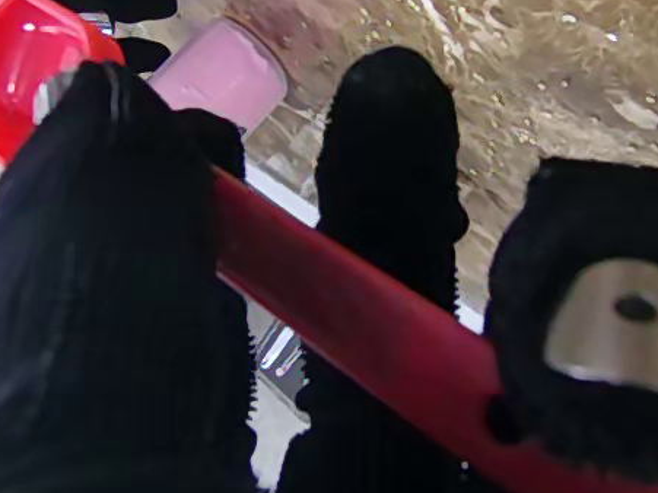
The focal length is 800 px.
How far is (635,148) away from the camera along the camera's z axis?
9.30 inches

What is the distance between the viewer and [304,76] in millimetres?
384

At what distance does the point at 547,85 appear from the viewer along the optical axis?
0.240 metres

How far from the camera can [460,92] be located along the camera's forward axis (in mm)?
284

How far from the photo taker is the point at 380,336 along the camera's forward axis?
3.70 inches

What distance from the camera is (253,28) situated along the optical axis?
376 millimetres

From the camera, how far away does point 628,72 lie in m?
0.207

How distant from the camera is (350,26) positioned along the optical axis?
299mm
